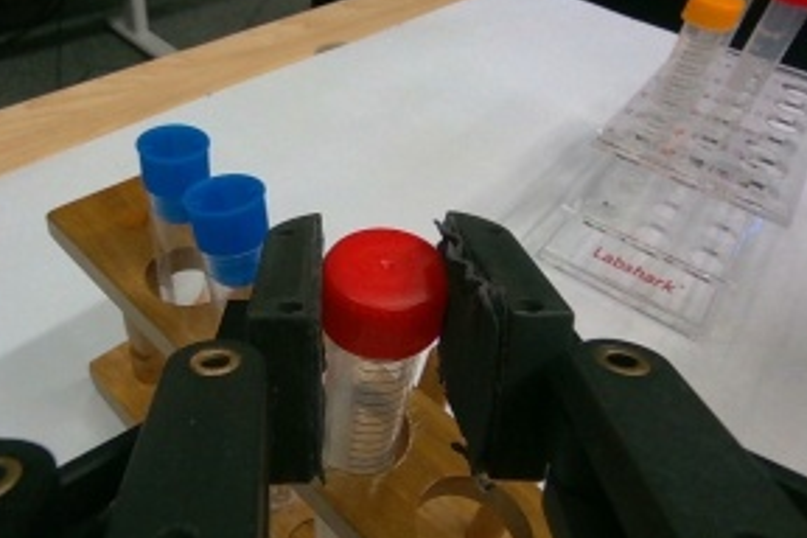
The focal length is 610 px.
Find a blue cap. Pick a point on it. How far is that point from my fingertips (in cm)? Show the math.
Where the fingertips would meet: at (376, 287), depth: about 11.4 cm
Blue cap: at (175, 144), depth: about 13.9 cm
Forward = object depth - fingertip depth = 13.9 - 11.4 = 2.5 cm
Right of the fingertips: about -4.4 cm
Down from the fingertips: about -3.1 cm
Total distance = sqrt(forward^2 + right^2 + down^2) = sqrt(2.5^2 + (-4.4)^2 + (-3.1)^2) = 5.9 cm
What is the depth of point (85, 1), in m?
2.019
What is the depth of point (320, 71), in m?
0.436
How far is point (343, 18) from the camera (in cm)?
56.0
